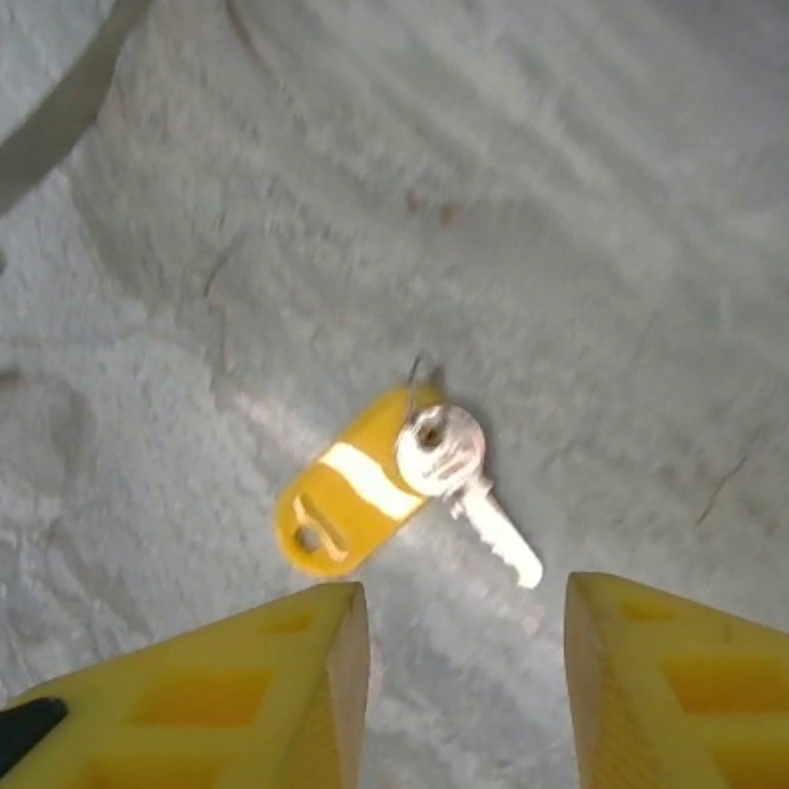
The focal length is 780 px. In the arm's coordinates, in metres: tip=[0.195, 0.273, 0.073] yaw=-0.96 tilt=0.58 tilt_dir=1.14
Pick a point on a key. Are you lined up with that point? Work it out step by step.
Key: pixel (445, 451)
Going straight down, the gripper lands at: (562, 519)
Gap right in the image ≈ -0.023 m
Gap up in the image ≈ 0.012 m
Image right, in the arm's axes = (cos(yaw), sin(yaw)) = (cos(-0.96), sin(-0.96)) = (0.574, -0.819)
Image up, in the arm's axes = (-sin(yaw), cos(yaw)) = (0.819, 0.574)
Move = gap right · image right + gap up · image up = -0.023 · (0.574, -0.819) + 0.012 · (0.819, 0.574) = (-0.003, 0.026) m
New position = tip + move = (0.195, 0.273) + (-0.003, 0.026) = (0.192, 0.299) m
Length of the move = √((-0.003)² + 0.026²) = 0.026 m
Lined up (within 0.02 m)? 0.026 ≥ 0.02, so no
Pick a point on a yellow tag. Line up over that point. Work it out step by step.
Yellow tag: pixel (341, 507)
Going straight down, the gripper lands at: (562, 519)
Gap right in the image ≈ -0.045 m
Gap up in the image ≈ 0.001 m
Image right, in the arm's axes = (cos(yaw), sin(yaw)) = (cos(-0.96), sin(-0.96)) = (0.574, -0.819)
Image up, in the arm's axes = (-sin(yaw), cos(yaw)) = (0.819, 0.574)
Move = gap right · image right + gap up · image up = -0.045 · (0.574, -0.819) + 0.001 · (0.819, 0.574) = (-0.025, 0.037) m
New position = tip + move = (0.195, 0.273) + (-0.025, 0.037) = (0.170, 0.310) m
Length of the move = √((-0.025)² + 0.037²) = 0.045 m
Already lined up (within 0.02 m)? 0.045 ≥ 0.02, so no
